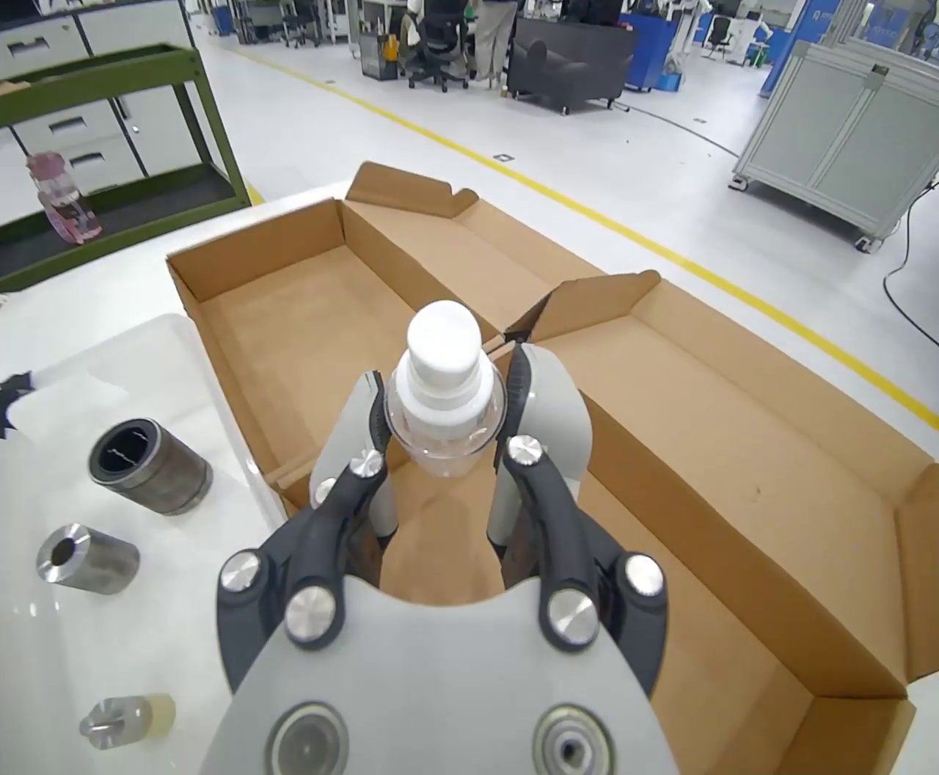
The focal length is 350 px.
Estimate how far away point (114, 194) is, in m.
0.927
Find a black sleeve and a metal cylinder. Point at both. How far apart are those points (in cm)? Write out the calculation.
Black sleeve: at (149, 467), depth ≈ 22.6 cm
Metal cylinder: at (87, 559), depth ≈ 20.7 cm
Offset across the image ≈ 6.6 cm
Depth offset = 22.6 - 20.7 = 1.9 cm
Straight-line distance = √(offset across the image² + depth offset²) = √(6.6² + 1.9²) = 6.9 cm
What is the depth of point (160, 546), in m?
0.256
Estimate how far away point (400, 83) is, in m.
3.221
